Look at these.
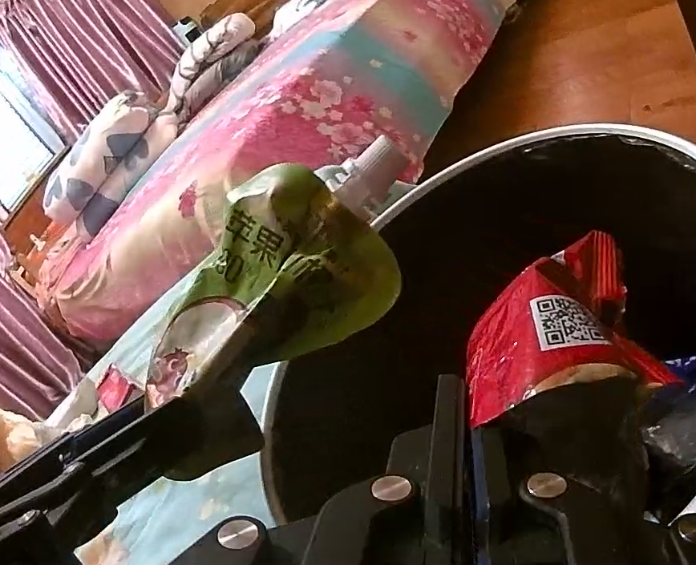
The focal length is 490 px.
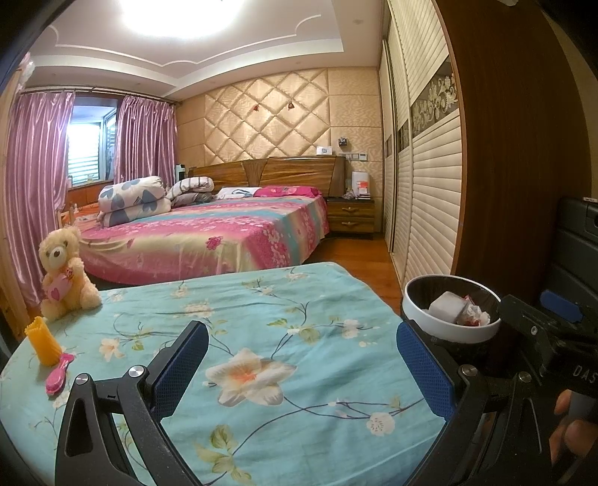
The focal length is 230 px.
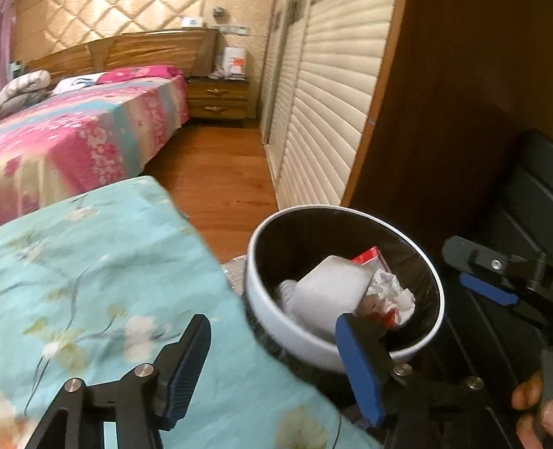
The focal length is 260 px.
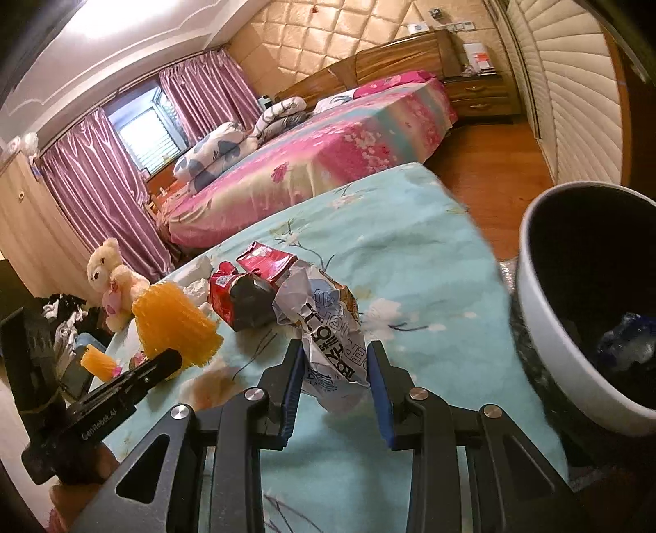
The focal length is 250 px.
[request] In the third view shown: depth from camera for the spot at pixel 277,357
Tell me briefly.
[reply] 0.188 m from the camera.
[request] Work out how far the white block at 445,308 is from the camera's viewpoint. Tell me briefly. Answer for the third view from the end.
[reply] Depth: 0.306 m.
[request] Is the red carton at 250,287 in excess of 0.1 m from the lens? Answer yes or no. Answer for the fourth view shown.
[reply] yes
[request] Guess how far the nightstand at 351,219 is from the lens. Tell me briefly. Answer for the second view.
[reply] It's about 2.283 m away.
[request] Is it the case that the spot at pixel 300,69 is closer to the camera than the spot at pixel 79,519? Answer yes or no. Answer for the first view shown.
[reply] no
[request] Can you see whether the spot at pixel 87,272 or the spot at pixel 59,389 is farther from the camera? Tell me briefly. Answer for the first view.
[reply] It's the spot at pixel 59,389.
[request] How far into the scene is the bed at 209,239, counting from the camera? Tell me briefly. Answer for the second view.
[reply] I'd say 0.818 m.
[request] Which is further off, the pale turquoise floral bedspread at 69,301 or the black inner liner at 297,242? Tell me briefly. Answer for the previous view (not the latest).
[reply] Probably the black inner liner.
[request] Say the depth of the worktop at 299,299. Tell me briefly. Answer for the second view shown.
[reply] Approximately 0.409 m.
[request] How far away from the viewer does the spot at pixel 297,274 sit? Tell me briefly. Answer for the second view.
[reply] Maybe 0.506 m.
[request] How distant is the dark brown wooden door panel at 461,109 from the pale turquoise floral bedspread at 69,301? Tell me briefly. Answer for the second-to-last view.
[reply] My estimate is 0.619 m.
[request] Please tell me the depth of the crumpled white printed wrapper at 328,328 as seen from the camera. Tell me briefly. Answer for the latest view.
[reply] 0.114 m, roughly.
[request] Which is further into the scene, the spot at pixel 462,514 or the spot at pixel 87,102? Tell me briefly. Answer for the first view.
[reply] Probably the spot at pixel 87,102.
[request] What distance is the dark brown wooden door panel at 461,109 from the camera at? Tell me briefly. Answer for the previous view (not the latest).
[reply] It's roughly 0.372 m from the lens.
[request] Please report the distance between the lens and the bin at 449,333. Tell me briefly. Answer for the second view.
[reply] 0.269 m.
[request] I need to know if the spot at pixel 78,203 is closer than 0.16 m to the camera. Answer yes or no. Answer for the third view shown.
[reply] no
